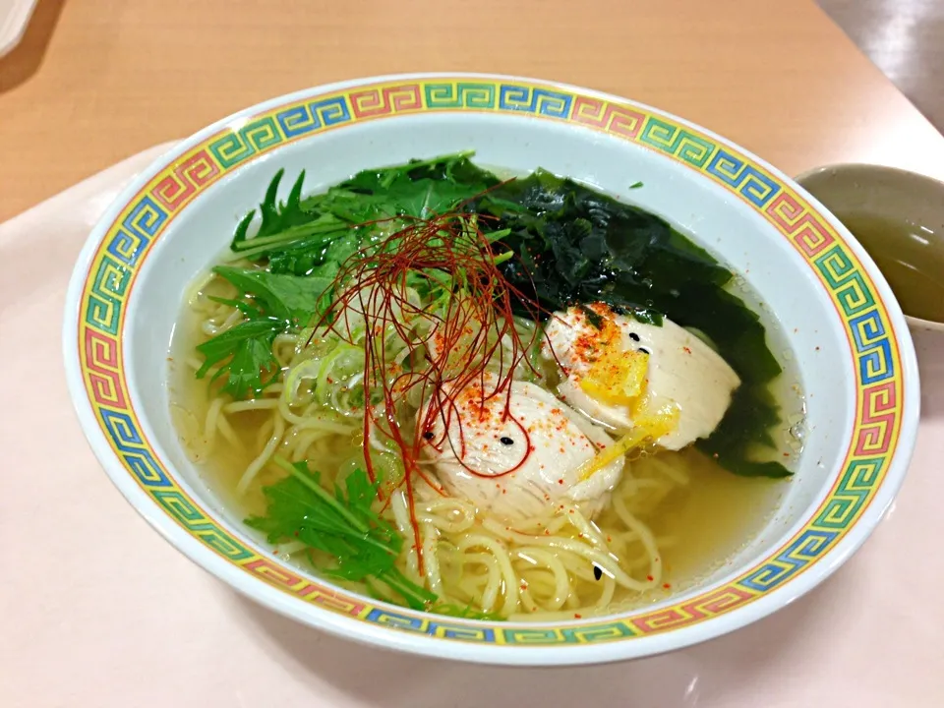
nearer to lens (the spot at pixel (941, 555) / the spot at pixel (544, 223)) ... The spot at pixel (941, 555)
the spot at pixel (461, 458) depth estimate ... 0.24 m
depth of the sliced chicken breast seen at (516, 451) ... 0.24 m
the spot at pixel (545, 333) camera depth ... 0.27 m
